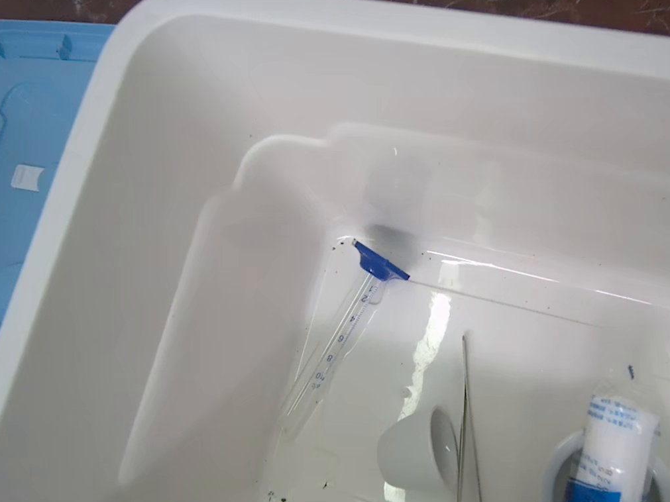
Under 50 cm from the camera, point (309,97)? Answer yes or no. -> Yes.
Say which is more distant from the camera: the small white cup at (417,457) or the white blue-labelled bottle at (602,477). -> The small white cup.
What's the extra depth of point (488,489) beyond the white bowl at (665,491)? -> 6.0 cm.
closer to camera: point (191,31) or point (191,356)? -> Point (191,31).
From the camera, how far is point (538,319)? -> 26.5 cm.
